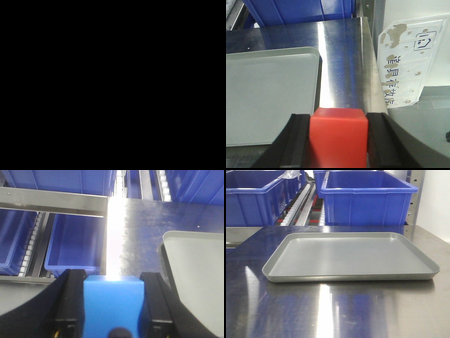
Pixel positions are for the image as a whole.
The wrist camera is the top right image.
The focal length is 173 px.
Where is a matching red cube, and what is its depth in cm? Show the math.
Position in the image: (338, 138)
Edge pixels: (309, 137), (367, 137)
Span in pixels = 367 - 309 = 58 px
Actual span ≈ 3.2 cm
Distance = focal length × actual span / span in pixels = 173 × 3.2 / 58 = 9.5 cm
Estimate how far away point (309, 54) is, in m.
0.439
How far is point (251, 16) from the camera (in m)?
0.701
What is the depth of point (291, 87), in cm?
37.2
